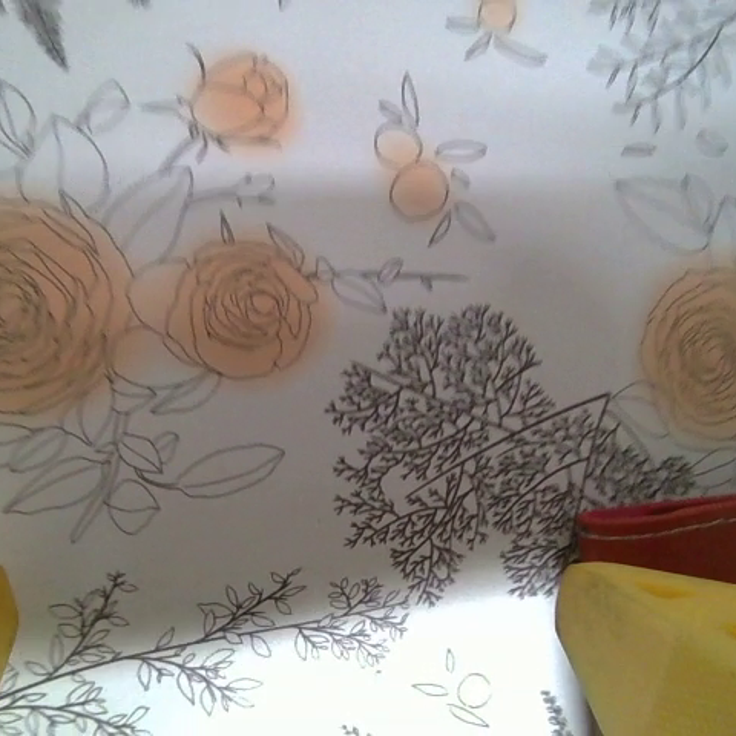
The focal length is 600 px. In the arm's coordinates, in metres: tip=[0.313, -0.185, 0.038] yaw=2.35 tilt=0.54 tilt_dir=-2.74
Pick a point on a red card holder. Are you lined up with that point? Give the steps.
Red card holder: at (722, 537)
Going straight down, the gripper lands at: (283, 554)
Error right in the image ≈ 0.090 m
Error up in the image ≈ 0.000 m
Image right, in the arm's axes = (cos(yaw), sin(yaw)) = (cos(2.35), sin(2.35)) = (-0.703, 0.711)
Image up, in the arm's axes = (-sin(yaw), cos(yaw)) = (-0.711, -0.703)
Move = error right × image right + error up × image up = 0.090 × (-0.703, 0.711) + 0.000 × (-0.711, -0.703) = (-0.063, 0.064) m
Target = tip + move = (0.313, -0.185) + (-0.063, 0.064) = (0.250, -0.121) m
Length of the move = √((-0.063)² + 0.064²) = 0.090 m
Lined up (within 0.02 m)? 0.090 ≥ 0.02, so no
